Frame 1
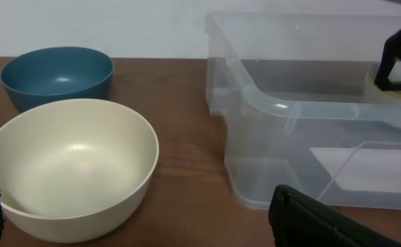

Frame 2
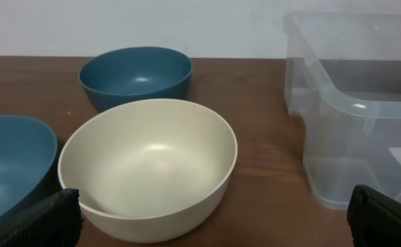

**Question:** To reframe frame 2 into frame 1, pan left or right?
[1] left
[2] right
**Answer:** 2

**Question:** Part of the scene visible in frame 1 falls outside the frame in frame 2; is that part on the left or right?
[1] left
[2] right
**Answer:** 2

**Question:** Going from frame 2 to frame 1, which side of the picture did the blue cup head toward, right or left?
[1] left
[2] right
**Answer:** 1

